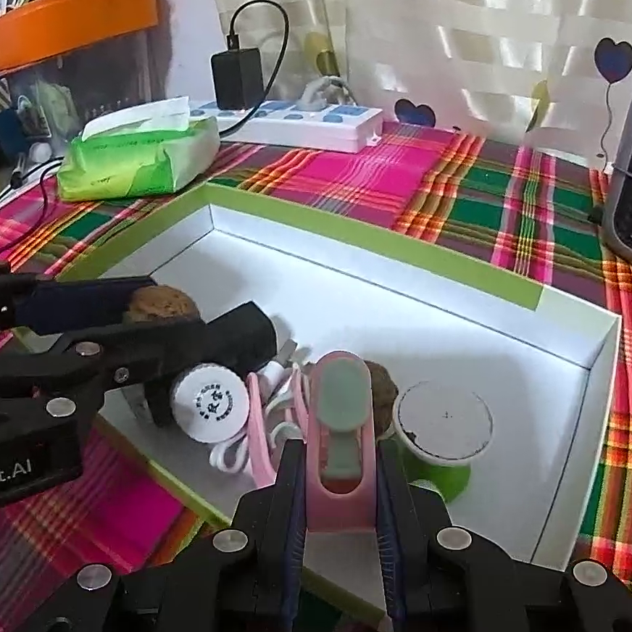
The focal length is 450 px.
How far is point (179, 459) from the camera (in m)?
0.16
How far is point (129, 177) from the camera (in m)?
0.30
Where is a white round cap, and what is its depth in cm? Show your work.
Location: (211, 404)
Edge pixels: (202, 363), (216, 444)
Span in pixels = √((216 − 202)² + (444 − 363)²) = 82 px
Real span ≈ 2.8 cm
Distance from the camera = focal length × real span / span in pixels = 450 × 2.8 / 82 = 15.4 cm
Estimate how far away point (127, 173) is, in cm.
30.8
